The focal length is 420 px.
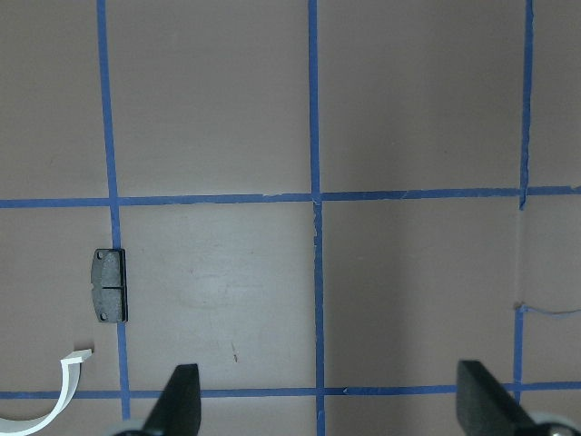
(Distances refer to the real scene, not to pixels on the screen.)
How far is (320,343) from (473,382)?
392 millimetres

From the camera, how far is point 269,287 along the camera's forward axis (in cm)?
50.4

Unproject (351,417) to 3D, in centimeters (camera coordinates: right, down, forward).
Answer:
(7.1, 24.7, 51.8)

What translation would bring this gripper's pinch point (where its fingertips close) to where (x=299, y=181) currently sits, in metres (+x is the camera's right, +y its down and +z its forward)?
(-0.006, -0.101, 0.332)

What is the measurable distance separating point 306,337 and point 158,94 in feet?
1.102

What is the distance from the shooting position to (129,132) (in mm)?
489

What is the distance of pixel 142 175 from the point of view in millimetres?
494

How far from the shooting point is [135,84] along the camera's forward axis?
19.05 inches

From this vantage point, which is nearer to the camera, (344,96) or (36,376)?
(344,96)

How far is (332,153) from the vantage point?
19.26 inches

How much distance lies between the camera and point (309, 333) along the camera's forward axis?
50.9 centimetres

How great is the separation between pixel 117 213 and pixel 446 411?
466mm

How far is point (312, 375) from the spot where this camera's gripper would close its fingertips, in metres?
0.378

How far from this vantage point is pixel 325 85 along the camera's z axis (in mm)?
482

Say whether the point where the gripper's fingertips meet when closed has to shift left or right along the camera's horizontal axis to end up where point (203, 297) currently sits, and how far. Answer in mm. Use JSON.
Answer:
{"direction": "left", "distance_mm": 121}

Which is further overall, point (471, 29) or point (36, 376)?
point (36, 376)

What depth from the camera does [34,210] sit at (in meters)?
0.498

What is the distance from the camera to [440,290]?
1.650 feet

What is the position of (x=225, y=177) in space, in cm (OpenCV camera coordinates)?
(-8.1, -4.7, 49.3)

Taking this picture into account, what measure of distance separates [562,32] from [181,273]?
521mm

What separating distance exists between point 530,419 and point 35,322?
0.554 metres

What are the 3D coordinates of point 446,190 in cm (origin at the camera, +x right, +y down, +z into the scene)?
(17.8, -3.2, 49.2)

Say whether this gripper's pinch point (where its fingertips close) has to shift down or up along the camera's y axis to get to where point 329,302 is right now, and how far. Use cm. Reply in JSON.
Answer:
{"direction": "down", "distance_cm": 4.5}

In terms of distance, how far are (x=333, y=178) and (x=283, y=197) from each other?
63 mm

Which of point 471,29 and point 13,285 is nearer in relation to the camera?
point 471,29
